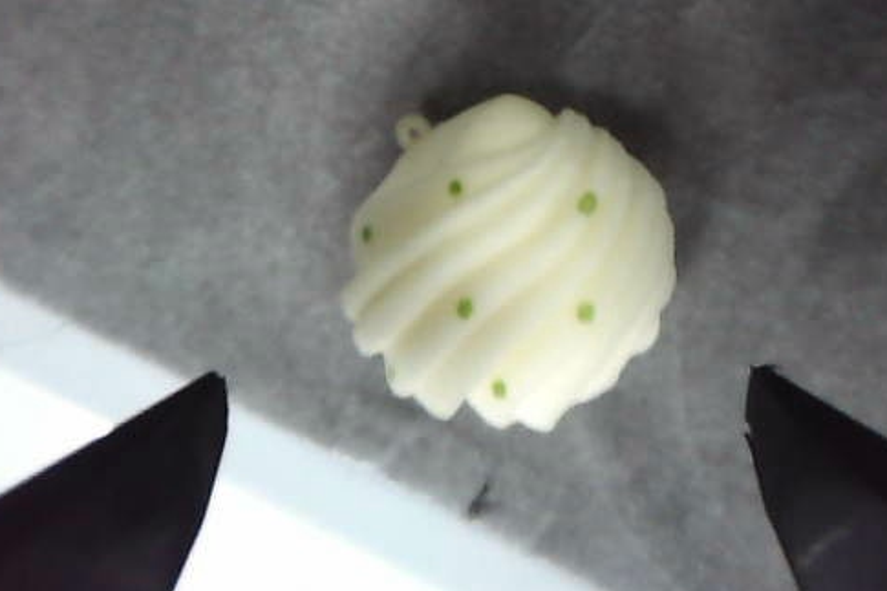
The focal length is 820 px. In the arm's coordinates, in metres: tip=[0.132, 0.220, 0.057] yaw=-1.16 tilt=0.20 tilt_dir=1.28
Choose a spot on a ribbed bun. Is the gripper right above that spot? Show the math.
Ribbed bun: pixel (512, 260)
Going straight down, the gripper lands at: (502, 370)
Error right in the picture ≈ 0.001 m
Error up in the picture ≈ 0.018 m
Picture right, in the arm's axes = (cos(yaw), sin(yaw)) = (cos(-1.16), sin(-1.16)) = (0.399, -0.917)
Picture up, in the arm's axes = (-sin(yaw), cos(yaw)) = (0.917, 0.399)
Move = error right · picture right + error up · picture up = 0.001 · (0.399, -0.917) + 0.018 · (0.917, 0.399) = (0.017, 0.006) m
New position = tip + move = (0.132, 0.220) + (0.017, 0.006) = (0.149, 0.226) m
Distance to move = √(0.017² + 0.006²) = 0.018 m
Lined up (within 0.02 m)? 0.018 < 0.02, so yes
